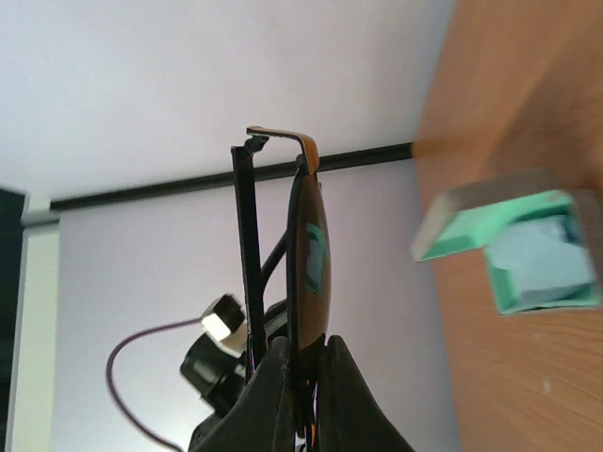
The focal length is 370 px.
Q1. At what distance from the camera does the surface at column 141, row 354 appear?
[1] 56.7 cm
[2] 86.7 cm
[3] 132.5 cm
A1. 2

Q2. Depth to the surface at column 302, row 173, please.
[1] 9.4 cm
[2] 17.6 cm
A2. 1

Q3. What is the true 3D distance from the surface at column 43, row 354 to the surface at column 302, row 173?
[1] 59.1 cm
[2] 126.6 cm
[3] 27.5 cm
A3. 2

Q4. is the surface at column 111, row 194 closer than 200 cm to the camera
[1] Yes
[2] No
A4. 1

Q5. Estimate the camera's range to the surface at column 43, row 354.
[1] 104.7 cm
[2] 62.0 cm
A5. 1

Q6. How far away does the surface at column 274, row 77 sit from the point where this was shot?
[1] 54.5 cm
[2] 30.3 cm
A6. 1

